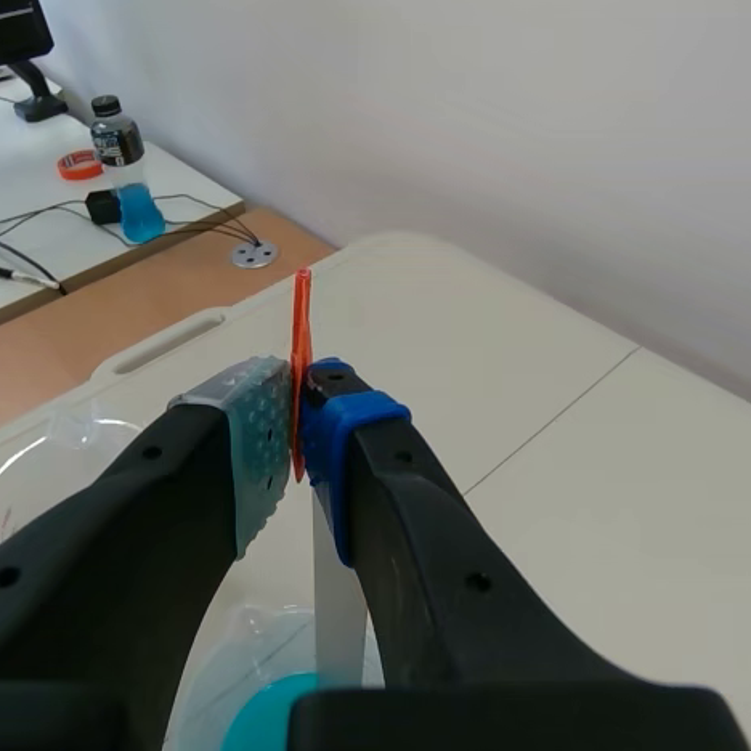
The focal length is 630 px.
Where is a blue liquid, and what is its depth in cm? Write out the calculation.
Pixel: (143, 223)
Endpoints: (124, 186), (150, 238)
Span in pixels = sqrt((150 - 124)^2 + (238 - 186)^2) = 58 px
Physical span: about 8.9 cm
Depth = focal length * physical span / span in pixels = 630 * 8.9 / 58 = 96.7 cm
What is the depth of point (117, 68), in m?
1.277
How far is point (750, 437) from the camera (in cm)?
41.9
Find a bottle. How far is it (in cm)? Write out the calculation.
Pixel: (114, 130)
Endpoints: (103, 97), (150, 238)
Span in pixels = sqrt((150 - 103)^2 + (238 - 97)^2) = 149 px
Physical span: about 22.3 cm
Depth = focal length * physical span / span in pixels = 630 * 22.3 / 149 = 94.3 cm
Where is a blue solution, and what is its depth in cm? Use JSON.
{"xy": [257, 734], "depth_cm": 27.8}
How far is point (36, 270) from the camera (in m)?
0.978
